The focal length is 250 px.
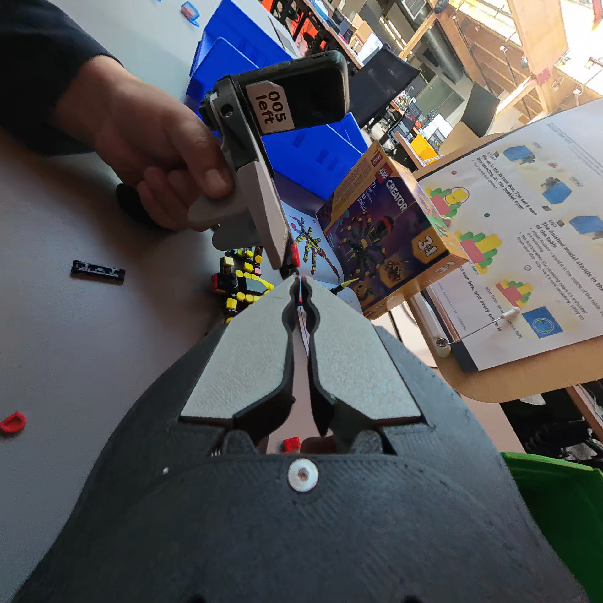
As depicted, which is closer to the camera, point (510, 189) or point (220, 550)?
point (220, 550)

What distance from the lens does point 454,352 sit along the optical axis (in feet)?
0.999

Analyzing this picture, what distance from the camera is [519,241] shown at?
315mm

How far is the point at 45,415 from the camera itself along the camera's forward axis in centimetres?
12.9

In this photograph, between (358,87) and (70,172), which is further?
(358,87)

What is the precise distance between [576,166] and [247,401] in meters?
0.482

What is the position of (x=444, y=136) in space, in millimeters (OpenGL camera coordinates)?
(2210, 2549, -3908)

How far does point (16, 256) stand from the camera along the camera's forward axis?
0.155m

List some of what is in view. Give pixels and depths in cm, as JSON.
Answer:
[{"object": "set box", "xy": [385, 228], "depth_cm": 31.2}, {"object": "instruction board", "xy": [522, 244], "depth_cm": 31.3}, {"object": "black plate", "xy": [98, 270], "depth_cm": 17.5}]

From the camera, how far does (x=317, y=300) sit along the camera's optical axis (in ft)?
0.365

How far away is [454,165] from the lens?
1.246 feet

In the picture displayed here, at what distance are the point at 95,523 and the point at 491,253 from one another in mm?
408

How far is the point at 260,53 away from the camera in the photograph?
1.448 feet

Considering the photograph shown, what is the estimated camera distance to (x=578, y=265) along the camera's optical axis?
0.936 ft

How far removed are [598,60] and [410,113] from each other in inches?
125.89

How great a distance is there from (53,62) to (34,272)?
5.42 inches

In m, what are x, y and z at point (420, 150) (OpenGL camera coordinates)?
(1.035, 1.311, -2.202)

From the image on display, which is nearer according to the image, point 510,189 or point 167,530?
point 167,530
